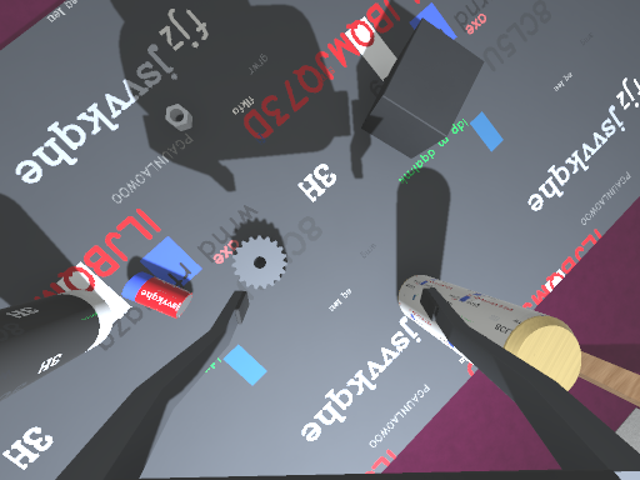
the gear at pixel (260, 273) depth (centimeters) ... 21.4
depth to the can at pixel (501, 326) (centimeters) ... 13.5
the spot at pixel (168, 36) z distance from camera (centimeters) ... 21.6
the box at pixel (423, 91) vs the spot at pixel (498, 435) closest ... box at pixel (423, 91)
the can at pixel (501, 326) / the nut at pixel (175, 113) distance (centimeters) ... 32.1
the nut at pixel (175, 113) distance from viewpoint (centimeters) ... 21.5
viewer distance to the battery at pixel (156, 294) (centimeters) ... 20.0
